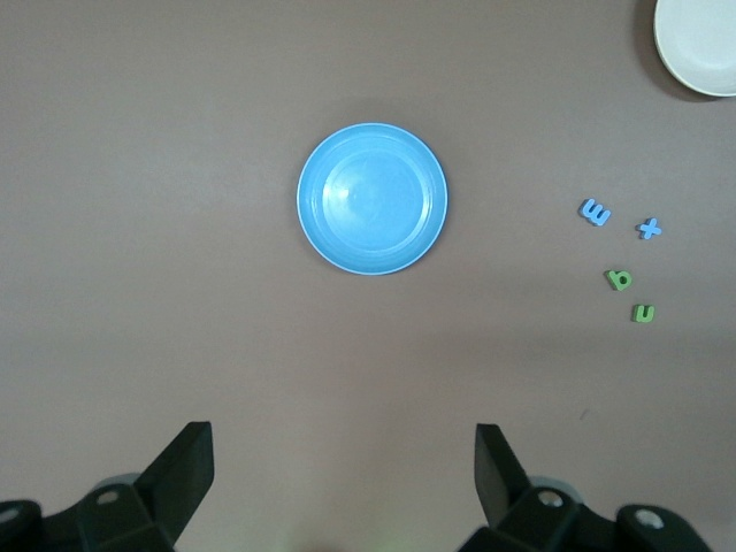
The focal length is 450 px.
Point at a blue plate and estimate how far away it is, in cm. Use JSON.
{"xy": [372, 194], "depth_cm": 60.7}
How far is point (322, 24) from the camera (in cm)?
58.2
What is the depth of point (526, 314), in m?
0.634
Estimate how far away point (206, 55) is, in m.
0.589
